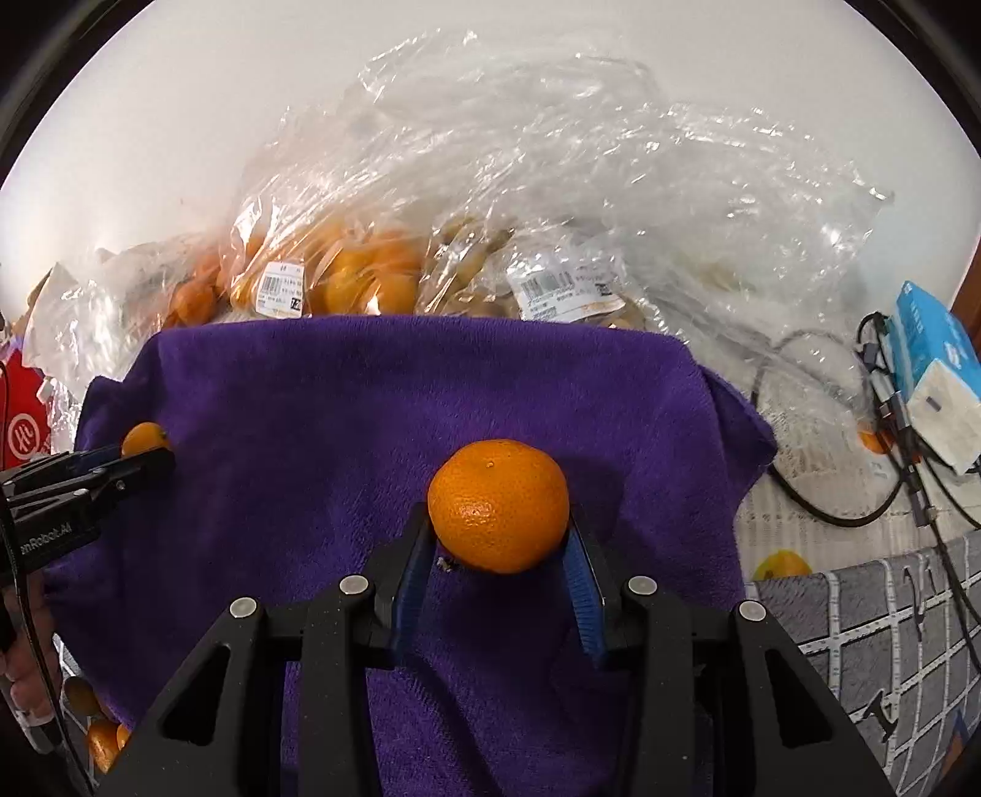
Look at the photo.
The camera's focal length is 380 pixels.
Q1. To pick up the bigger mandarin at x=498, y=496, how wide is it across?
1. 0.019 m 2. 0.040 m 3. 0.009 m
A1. 2

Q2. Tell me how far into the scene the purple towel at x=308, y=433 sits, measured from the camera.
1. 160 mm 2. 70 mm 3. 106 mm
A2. 1

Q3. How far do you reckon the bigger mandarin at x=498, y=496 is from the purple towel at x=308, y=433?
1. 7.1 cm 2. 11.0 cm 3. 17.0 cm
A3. 2

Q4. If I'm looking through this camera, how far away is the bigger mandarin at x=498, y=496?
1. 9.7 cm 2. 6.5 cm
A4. 1

